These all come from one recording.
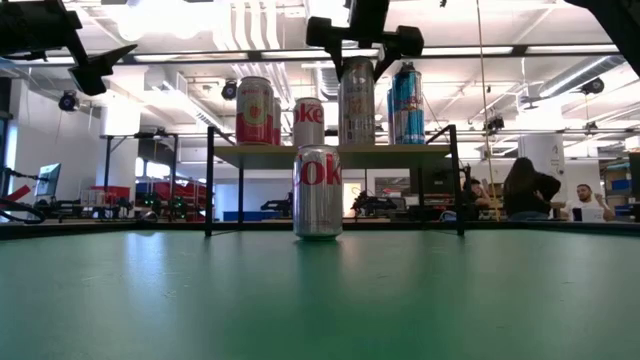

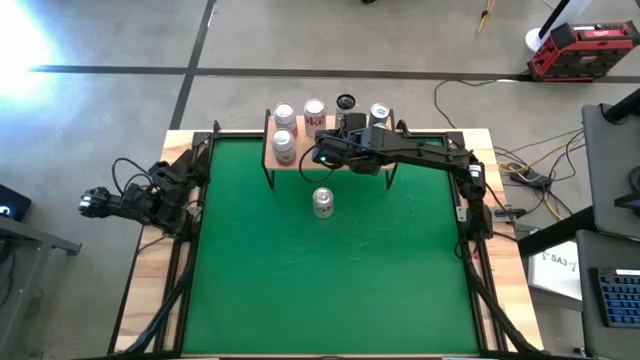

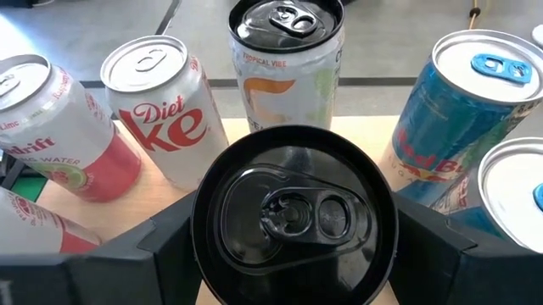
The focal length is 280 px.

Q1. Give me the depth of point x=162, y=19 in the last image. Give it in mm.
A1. 2329 mm

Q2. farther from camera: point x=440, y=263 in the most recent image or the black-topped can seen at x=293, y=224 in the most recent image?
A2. the black-topped can seen at x=293, y=224 in the most recent image

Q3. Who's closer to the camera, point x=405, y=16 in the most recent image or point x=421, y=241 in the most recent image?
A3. point x=421, y=241 in the most recent image

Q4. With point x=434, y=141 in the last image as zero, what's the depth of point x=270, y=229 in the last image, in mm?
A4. -66 mm

